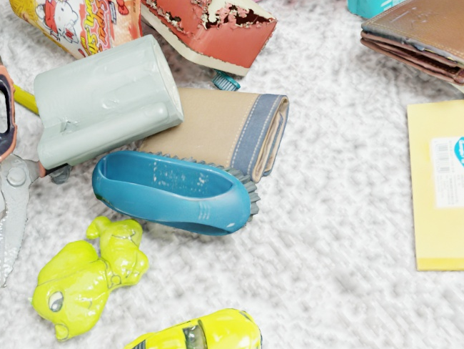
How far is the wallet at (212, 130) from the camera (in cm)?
56.9
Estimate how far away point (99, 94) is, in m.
0.494
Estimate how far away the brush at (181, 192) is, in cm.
51.7
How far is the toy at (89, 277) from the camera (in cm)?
52.5
